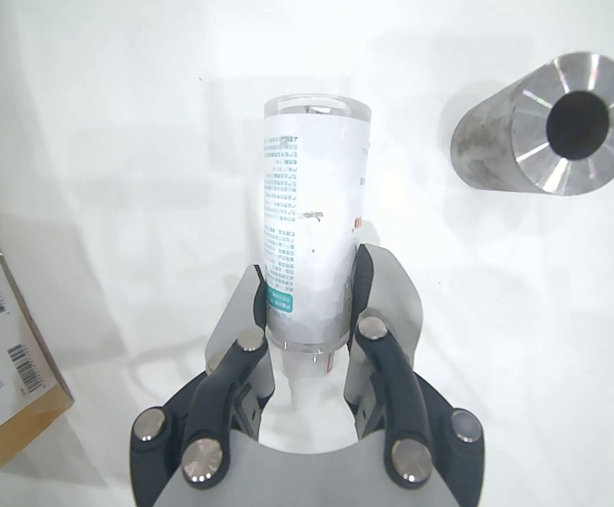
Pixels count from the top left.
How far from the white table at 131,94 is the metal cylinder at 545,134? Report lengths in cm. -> 16.8cm
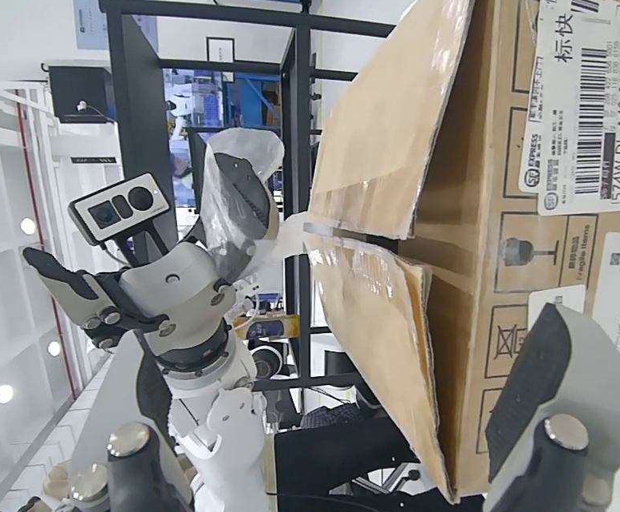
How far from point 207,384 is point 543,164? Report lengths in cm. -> 29.6cm
